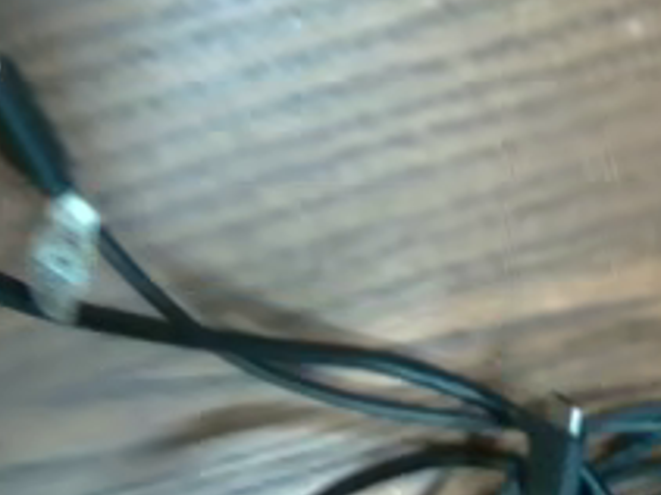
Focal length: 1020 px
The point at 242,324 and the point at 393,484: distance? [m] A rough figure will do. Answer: 0.05 m.
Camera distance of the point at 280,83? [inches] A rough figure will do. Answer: 8 in.
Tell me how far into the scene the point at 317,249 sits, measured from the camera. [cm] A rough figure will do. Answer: 22 cm.
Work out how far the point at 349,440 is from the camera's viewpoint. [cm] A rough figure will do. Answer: 23 cm.
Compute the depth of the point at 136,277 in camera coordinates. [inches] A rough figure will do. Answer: 8 in.
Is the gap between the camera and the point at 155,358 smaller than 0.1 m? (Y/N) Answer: N.
